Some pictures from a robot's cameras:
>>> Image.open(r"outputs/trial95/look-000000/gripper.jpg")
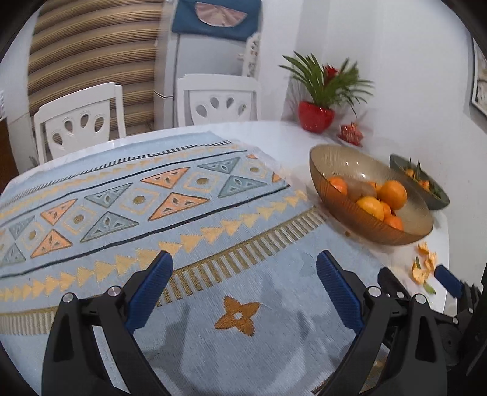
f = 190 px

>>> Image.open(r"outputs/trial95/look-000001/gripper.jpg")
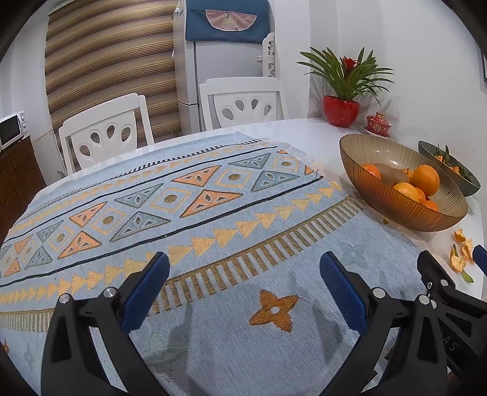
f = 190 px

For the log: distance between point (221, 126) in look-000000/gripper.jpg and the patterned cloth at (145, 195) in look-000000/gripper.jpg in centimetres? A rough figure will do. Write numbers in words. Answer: forty centimetres
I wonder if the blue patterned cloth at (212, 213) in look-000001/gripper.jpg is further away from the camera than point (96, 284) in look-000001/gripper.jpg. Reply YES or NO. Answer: YES
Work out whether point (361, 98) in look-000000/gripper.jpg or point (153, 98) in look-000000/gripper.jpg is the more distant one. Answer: point (153, 98) in look-000000/gripper.jpg
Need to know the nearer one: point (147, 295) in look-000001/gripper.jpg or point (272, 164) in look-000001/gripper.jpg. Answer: point (147, 295) in look-000001/gripper.jpg
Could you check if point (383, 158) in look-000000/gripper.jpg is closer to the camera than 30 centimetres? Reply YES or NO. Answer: NO
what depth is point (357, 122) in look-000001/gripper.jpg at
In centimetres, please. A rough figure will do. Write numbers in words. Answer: sixty-eight centimetres
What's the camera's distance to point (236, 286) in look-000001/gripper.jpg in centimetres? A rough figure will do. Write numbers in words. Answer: fifteen centimetres
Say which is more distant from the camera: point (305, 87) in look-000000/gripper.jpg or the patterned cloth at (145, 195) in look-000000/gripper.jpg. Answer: point (305, 87) in look-000000/gripper.jpg
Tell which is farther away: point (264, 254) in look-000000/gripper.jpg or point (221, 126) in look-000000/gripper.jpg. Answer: point (221, 126) in look-000000/gripper.jpg
